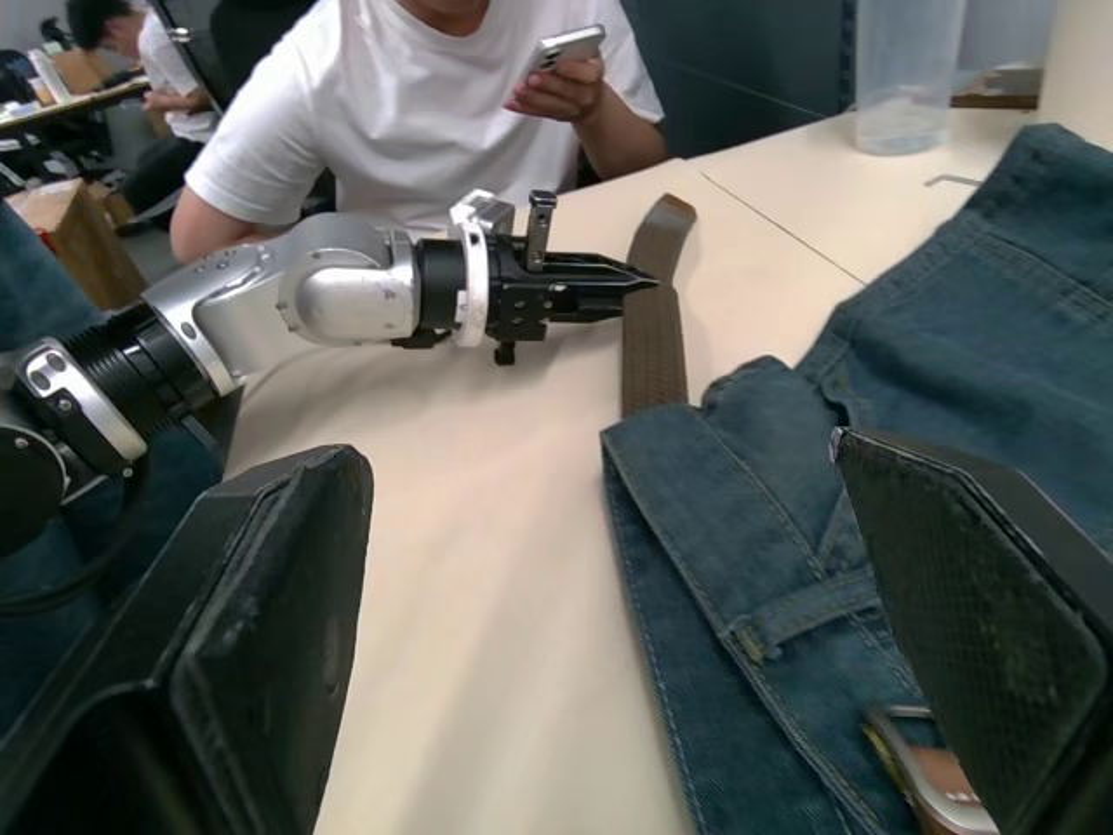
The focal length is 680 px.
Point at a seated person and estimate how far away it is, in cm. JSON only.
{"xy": [426, 113], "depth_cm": 75.2}
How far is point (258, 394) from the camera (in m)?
0.46
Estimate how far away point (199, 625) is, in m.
0.06
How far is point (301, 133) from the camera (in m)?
0.72
